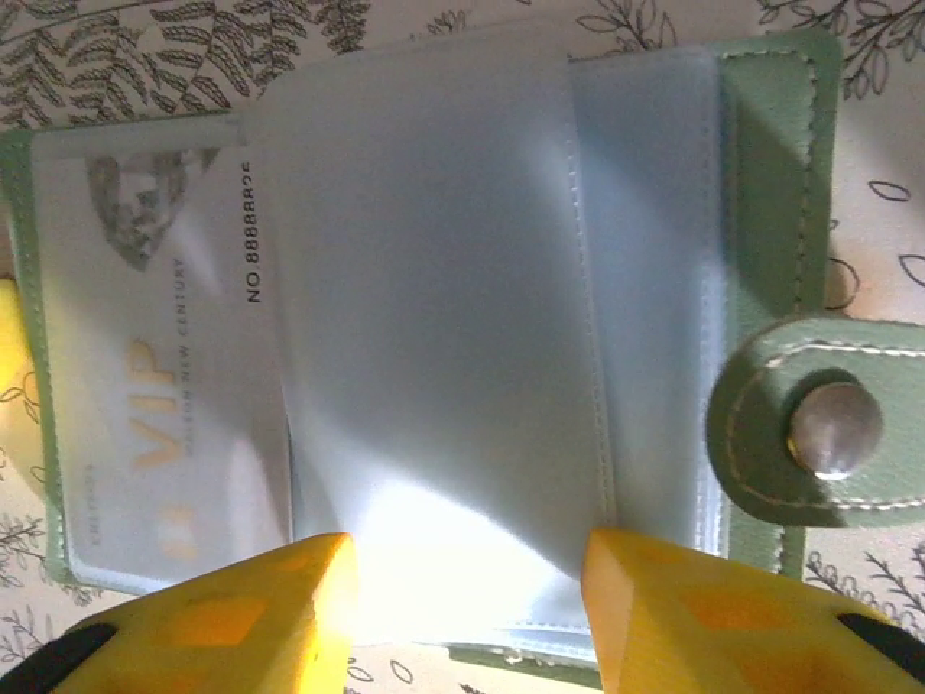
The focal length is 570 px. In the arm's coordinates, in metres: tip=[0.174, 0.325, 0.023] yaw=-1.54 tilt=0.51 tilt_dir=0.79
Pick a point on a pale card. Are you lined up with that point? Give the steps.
Pale card: pixel (145, 376)
Where the gripper would land: (481, 552)
Gap right in the image: about -0.069 m
Gap up in the image: about 0.029 m
Image right, in the arm's axes = (cos(yaw), sin(yaw)) = (cos(-1.54), sin(-1.54)) = (0.031, -1.000)
Image up, in the arm's axes = (-sin(yaw), cos(yaw)) = (1.000, 0.031)
Move = gap right * image right + gap up * image up = -0.069 * (0.031, -1.000) + 0.029 * (1.000, 0.031) = (0.027, 0.070) m
Goal = tip + move = (0.174, 0.325) + (0.027, 0.070) = (0.201, 0.395) m
Length of the move = sqrt(0.027^2 + 0.070^2) = 0.075 m
Lined up (within 0.02 m)? 0.075 >= 0.02, so no
